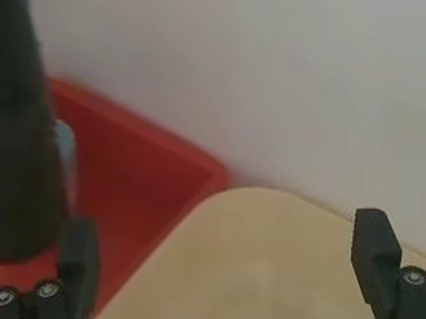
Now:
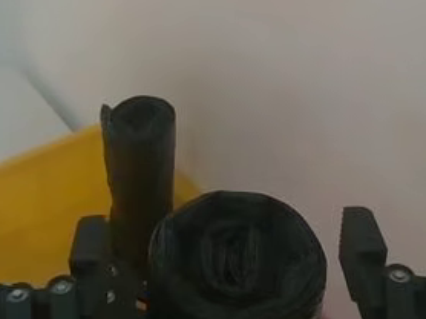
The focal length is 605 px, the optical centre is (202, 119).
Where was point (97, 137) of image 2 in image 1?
out of view
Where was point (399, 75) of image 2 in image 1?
out of view
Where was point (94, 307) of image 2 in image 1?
on the gripper
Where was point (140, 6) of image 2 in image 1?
out of view
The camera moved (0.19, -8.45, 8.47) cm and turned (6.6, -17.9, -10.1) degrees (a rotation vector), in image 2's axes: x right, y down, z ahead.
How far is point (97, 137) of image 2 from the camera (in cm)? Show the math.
Same point in image 1: out of view, so can't triangulate
Depth ≈ 51.6 cm
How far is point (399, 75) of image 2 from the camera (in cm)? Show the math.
Same point in image 1: out of view, so can't triangulate
Depth ≈ 27.6 cm
